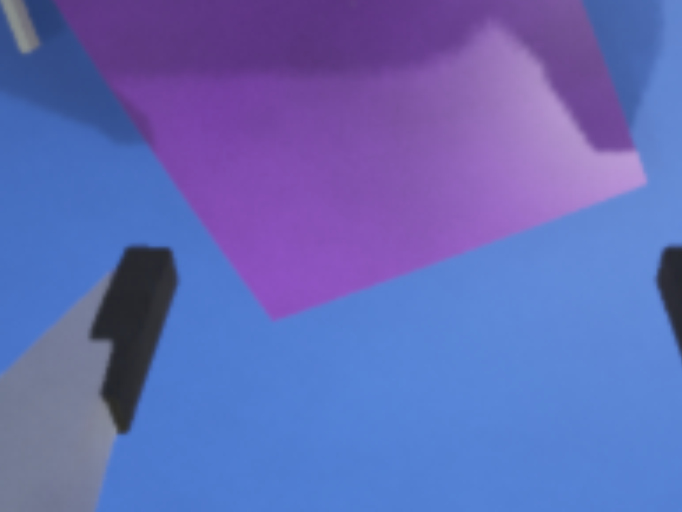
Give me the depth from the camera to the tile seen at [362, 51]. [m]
0.138 metres.
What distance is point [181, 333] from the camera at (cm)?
18.6 centimetres.
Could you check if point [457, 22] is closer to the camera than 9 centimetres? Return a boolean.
False
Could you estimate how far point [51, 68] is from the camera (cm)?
14.7 centimetres.
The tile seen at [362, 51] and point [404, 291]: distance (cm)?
5.7 centimetres.
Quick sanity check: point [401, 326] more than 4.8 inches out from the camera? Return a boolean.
True
